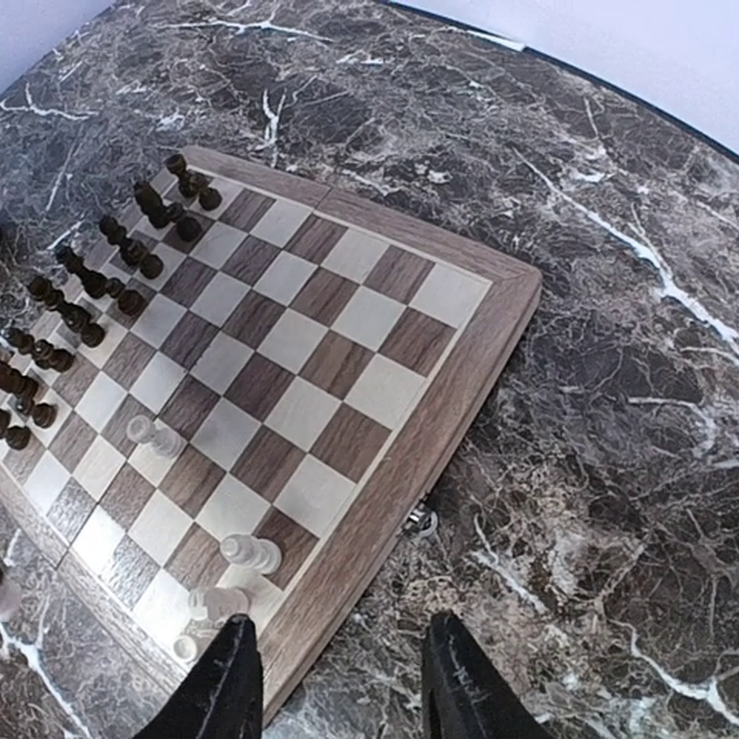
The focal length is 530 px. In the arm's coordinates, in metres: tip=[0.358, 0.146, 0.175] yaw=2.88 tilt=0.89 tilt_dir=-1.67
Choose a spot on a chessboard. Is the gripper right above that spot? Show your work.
Chessboard: pixel (325, 342)
Spot straight below the gripper: (405, 611)
Error right in the picture ~ -0.035 m
Error up in the picture ~ 0.138 m
Picture right, in the arm's axes = (cos(yaw), sin(yaw)) = (cos(2.88), sin(2.88)) = (-0.966, 0.259)
Picture up, in the arm's axes = (-sin(yaw), cos(yaw)) = (-0.259, -0.966)
Move = error right * picture right + error up * picture up = -0.035 * (-0.966, 0.259) + 0.138 * (-0.259, -0.966) = (-0.002, -0.142) m
Target = tip + move = (0.358, 0.146) + (-0.002, -0.142) = (0.356, 0.004) m
Distance to move = sqrt((-0.002)**2 + (-0.142)**2) = 0.142 m
Lined up (within 0.02 m)? 0.142 >= 0.02, so no
